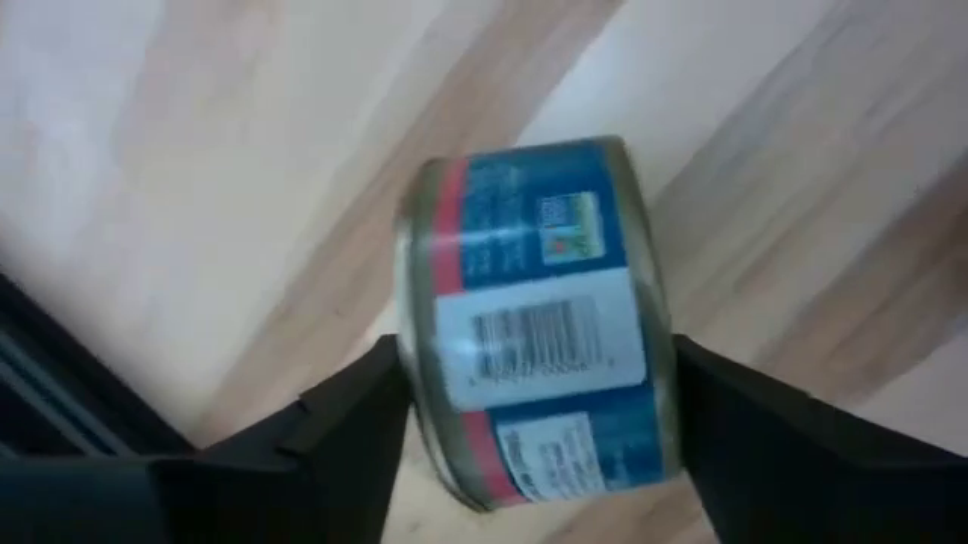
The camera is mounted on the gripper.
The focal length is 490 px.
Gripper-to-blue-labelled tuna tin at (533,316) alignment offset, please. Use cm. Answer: 0.3 cm left; 2.2 cm up
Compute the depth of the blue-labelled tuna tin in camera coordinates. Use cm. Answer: about 7.9 cm
